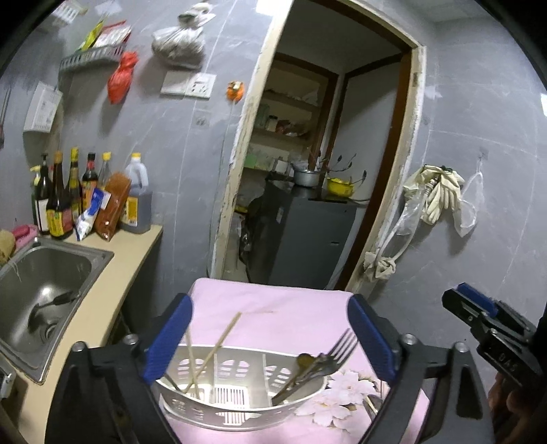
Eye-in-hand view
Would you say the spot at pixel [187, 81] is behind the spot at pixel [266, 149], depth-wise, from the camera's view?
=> No
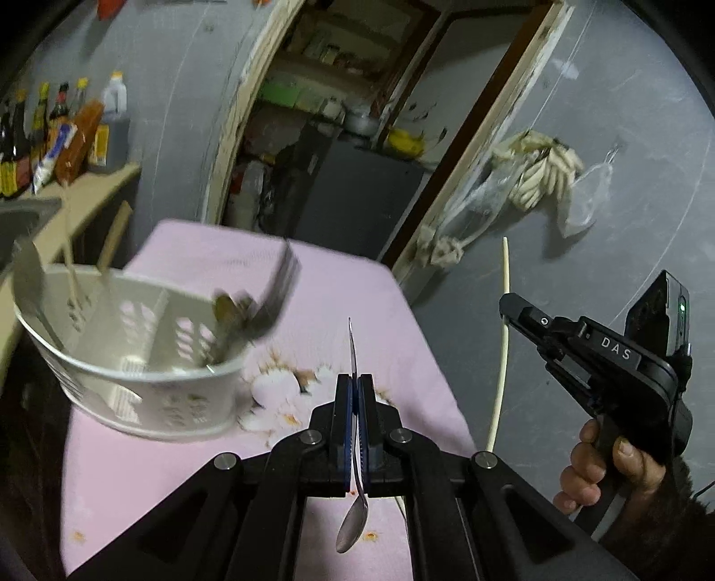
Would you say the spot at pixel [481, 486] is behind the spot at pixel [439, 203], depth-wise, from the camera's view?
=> No
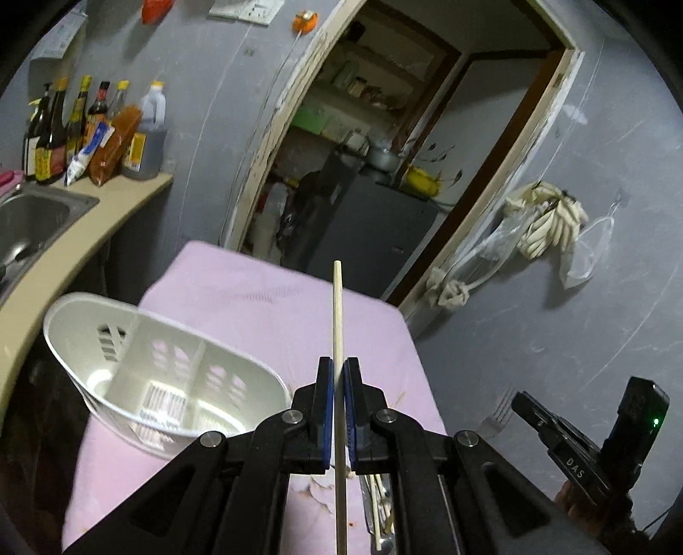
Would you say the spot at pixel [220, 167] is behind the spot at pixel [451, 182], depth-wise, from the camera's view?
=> No
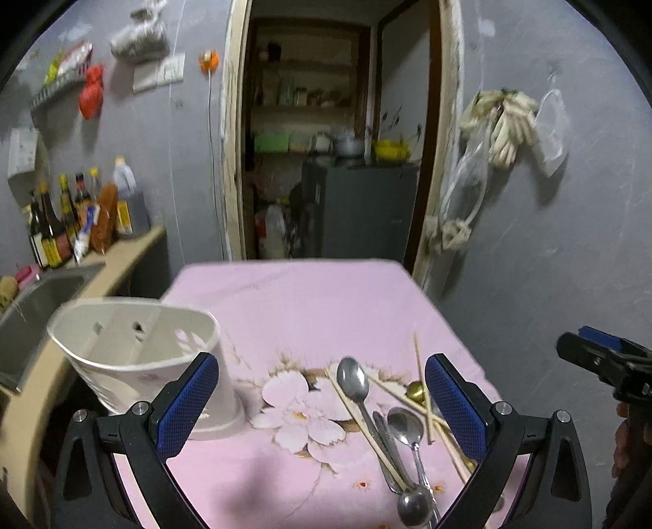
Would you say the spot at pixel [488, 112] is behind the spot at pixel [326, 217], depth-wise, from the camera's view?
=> No
